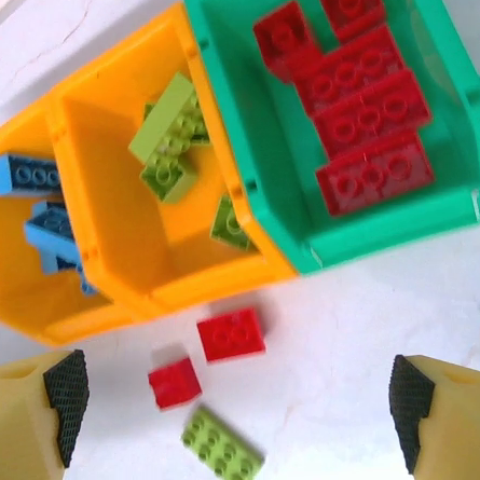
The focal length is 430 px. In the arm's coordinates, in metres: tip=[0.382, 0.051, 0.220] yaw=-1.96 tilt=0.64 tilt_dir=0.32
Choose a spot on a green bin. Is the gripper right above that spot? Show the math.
Green bin: at (397, 235)
Spot straight below the gripper: (374, 272)
Error right in the picture ~ 0.018 m
Error up in the picture ~ 0.026 m
Picture right, in the arm's axes = (cos(yaw), sin(yaw)) = (cos(-1.96), sin(-1.96)) = (-0.379, -0.925)
Picture up, in the arm's axes = (-sin(yaw), cos(yaw)) = (0.925, -0.379)
Move = error right * picture right + error up * picture up = 0.018 * (-0.379, -0.925) + 0.026 * (0.925, -0.379) = (0.017, -0.027) m
Target = tip + move = (0.382, 0.051) + (0.017, -0.027) = (0.399, 0.024) m
Length of the move = sqrt(0.017**2 + (-0.027)**2) = 0.032 m
Lined up (within 0.02 m)? 0.032 >= 0.02, so no
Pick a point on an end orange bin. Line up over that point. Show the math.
End orange bin: at (10, 259)
Spot straight below the gripper: (374, 272)
Error right in the picture ~ -0.287 m
Error up in the picture ~ 0.000 m
Picture right, in the arm's axes = (cos(yaw), sin(yaw)) = (cos(-1.96), sin(-1.96)) = (-0.379, -0.925)
Picture up, in the arm's axes = (-sin(yaw), cos(yaw)) = (0.925, -0.379)
Move = error right * picture right + error up * picture up = -0.287 * (-0.379, -0.925) + 0.000 * (0.925, -0.379) = (0.109, 0.265) m
Target = tip + move = (0.382, 0.051) + (0.109, 0.265) = (0.491, 0.316) m
Length of the move = sqrt(0.109**2 + 0.265**2) = 0.287 m
Lined up to begin with (within 0.02 m)? 0.287 >= 0.02, so no
